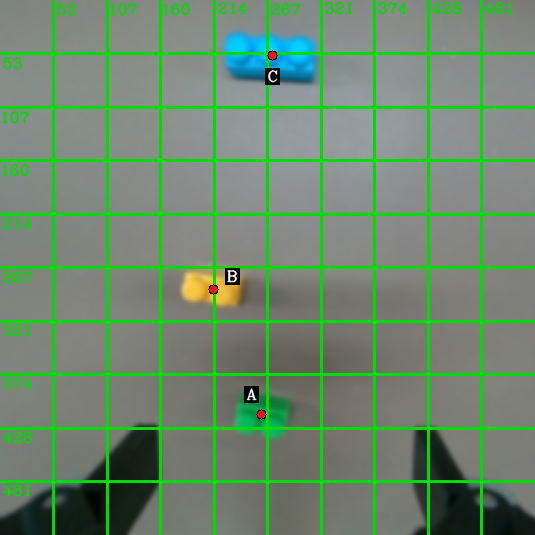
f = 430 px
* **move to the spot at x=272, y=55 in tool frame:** left by 34 mm, then up by 259 mm, then forward by 300 mm
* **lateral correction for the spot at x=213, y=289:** left
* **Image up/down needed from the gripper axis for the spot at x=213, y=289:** up
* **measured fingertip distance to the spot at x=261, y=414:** 382 mm
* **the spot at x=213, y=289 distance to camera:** 486 mm
